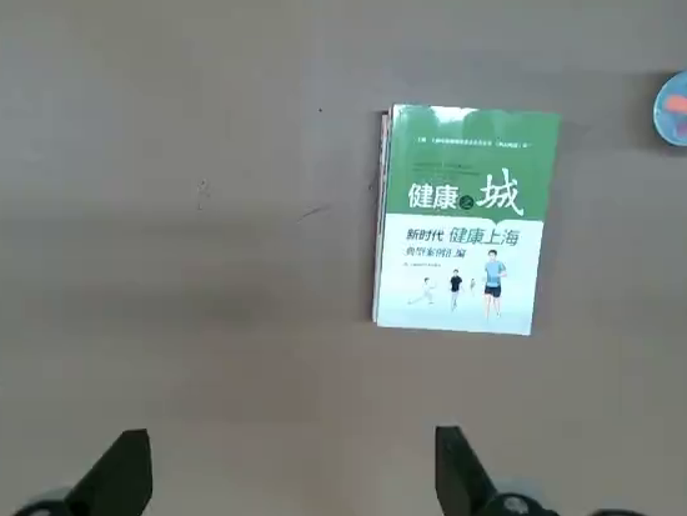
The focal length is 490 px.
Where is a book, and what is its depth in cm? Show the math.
Pixel: (465, 171)
Endpoints: (457, 330), (471, 108)
Span in pixels = sqrt((471 - 457)**2 + (330 - 108)**2) = 222 px
True span ~ 23.9 cm
Distance from the camera = focal length * true span / span in pixels = 490 * 23.9 / 222 = 52.8 cm
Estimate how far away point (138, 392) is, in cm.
59.8
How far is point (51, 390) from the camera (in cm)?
59.6
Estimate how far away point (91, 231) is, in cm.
56.0
